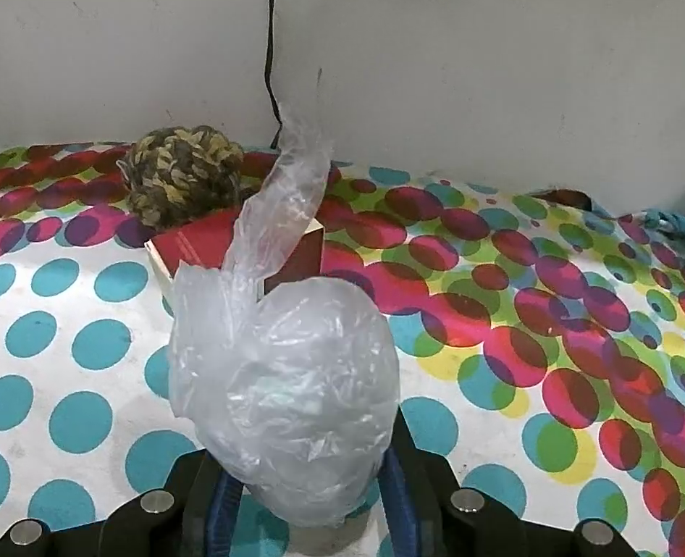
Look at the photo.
<question>What depth would a depth sensor at the camera report for the point at (47, 532)? Round it.</question>
<answer>6 centimeters</answer>
<question>Quick one: depth of the point at (197, 132)? Round it.</question>
<answer>18 centimeters</answer>
<question>Please tell me the depth of the point at (456, 352) as seen from the camera. Round it.</question>
<answer>17 centimeters</answer>
<question>What's the length of the vector from the point at (684, 344) to the point at (47, 532)? Round it.</question>
<answer>28 centimeters</answer>
<question>Distance of the point at (410, 537) from the lens? Round it.</question>
<answer>7 centimeters</answer>
<question>How far is the point at (406, 14) from me, looking through this camera? Round it.</question>
<answer>21 centimeters</answer>
<question>Find the distance between the point at (227, 213) and the camera. Round it.</question>
<answer>17 centimeters</answer>
<question>From where this photo was taken, how far away is the point at (684, 344)? Round it.</question>
<answer>19 centimeters</answer>
